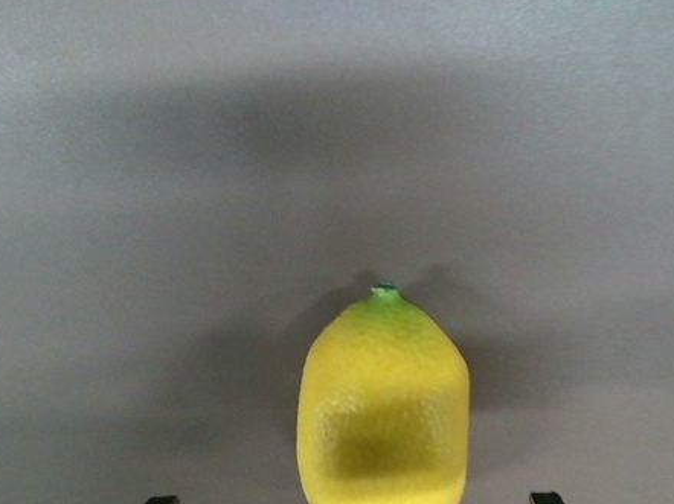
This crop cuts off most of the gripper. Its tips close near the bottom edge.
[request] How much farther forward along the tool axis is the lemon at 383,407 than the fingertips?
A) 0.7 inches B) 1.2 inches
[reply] A
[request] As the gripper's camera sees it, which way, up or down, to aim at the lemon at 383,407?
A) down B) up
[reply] B
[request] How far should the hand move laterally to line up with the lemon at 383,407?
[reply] Right 0.3 inches.
